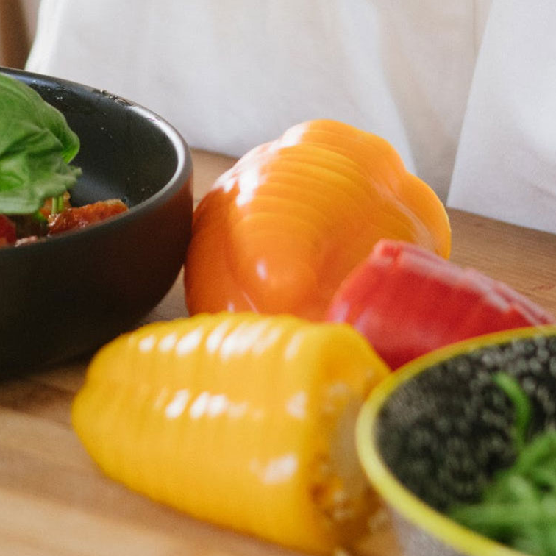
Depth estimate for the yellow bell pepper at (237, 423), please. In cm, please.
Approximately 47.2 cm.

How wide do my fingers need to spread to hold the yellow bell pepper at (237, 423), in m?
About 0.075 m.

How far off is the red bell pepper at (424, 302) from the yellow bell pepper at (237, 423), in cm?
Around 8.0 cm, point to point.

